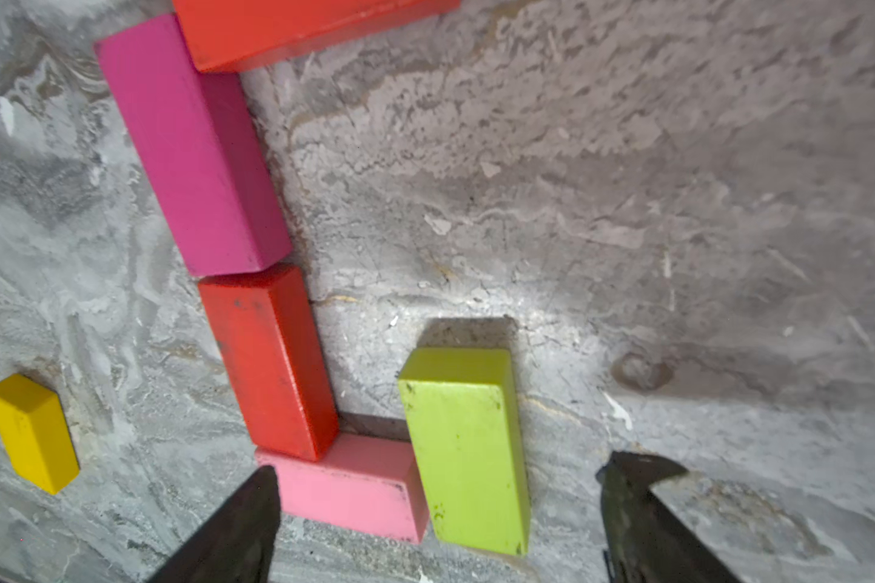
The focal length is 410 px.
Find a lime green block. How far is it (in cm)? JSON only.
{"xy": [464, 448], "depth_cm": 11.3}
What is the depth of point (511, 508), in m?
0.116
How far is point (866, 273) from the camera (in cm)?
8.2
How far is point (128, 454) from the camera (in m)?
0.203
